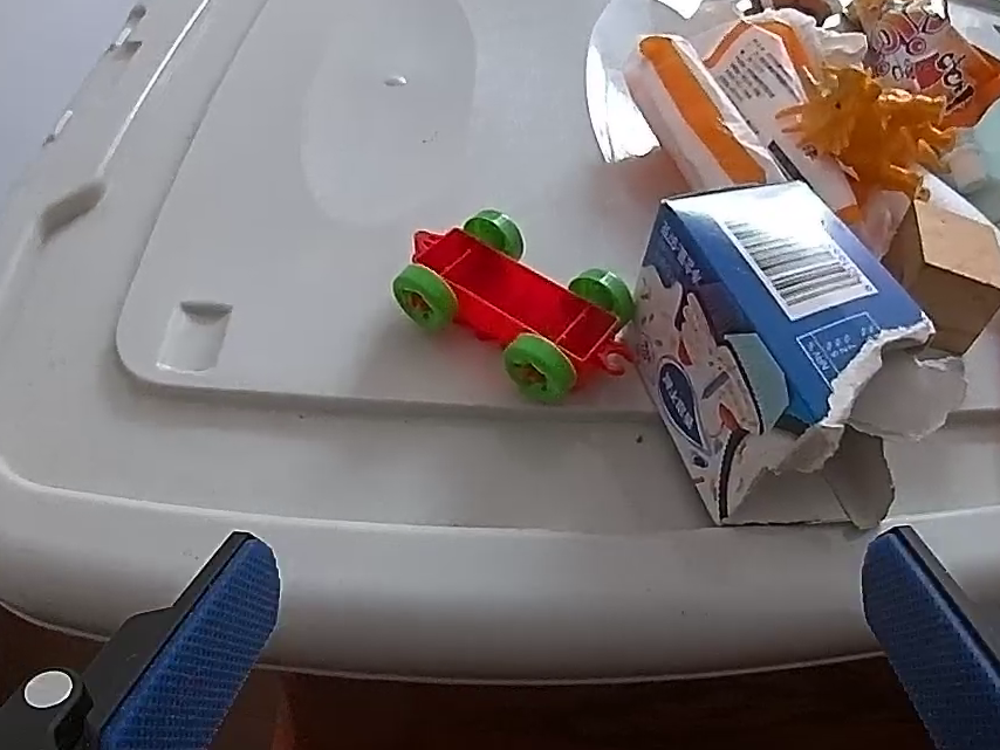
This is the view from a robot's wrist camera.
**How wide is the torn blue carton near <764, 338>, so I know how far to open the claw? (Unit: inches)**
3 in

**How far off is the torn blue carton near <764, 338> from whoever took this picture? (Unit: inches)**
6 in

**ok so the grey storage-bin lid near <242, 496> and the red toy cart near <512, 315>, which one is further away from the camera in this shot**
The red toy cart

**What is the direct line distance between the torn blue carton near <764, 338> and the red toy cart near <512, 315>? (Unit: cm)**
8 cm

